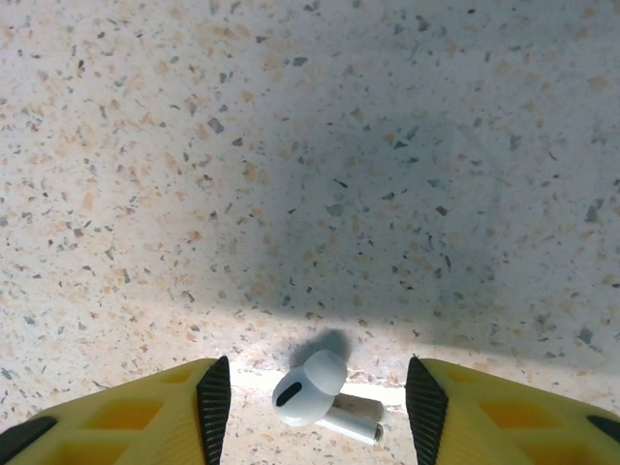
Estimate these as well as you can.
depth of pixel (364, 70)
A: 2.6 centimeters B: 4.0 centimeters C: 9.4 centimeters D: 6.1 centimeters
C
depth of pixel (477, 96)
A: 4.2 centimeters B: 2.9 centimeters C: 6.2 centimeters D: 9.0 centimeters
D
depth of pixel (577, 57)
A: 18.3 centimeters B: 8.4 centimeters
B
depth of pixel (409, 295)
A: 36.5 centimeters B: 15.7 centimeters C: 10.3 centimeters D: 24.0 centimeters
C
depth of pixel (502, 106)
A: 8.9 centimeters B: 18.2 centimeters C: 26.0 centimeters D: 12.8 centimeters
A
depth of pixel (447, 402)
A: 12.0 centimeters B: 3.7 centimeters C: 6.7 centimeters D: 2.1 centimeters
C
